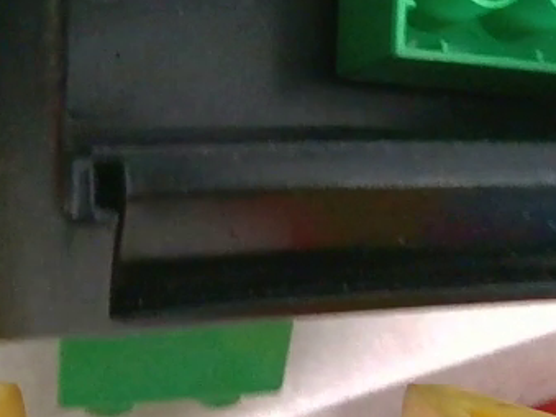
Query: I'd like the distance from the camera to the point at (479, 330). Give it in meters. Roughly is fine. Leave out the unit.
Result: 0.13
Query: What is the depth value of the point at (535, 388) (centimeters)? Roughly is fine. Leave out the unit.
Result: 14
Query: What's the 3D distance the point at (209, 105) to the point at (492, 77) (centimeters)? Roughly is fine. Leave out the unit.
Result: 5
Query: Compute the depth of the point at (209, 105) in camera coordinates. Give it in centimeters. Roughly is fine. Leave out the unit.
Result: 10
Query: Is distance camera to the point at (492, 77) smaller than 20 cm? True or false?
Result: true
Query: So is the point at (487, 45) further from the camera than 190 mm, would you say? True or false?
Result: false
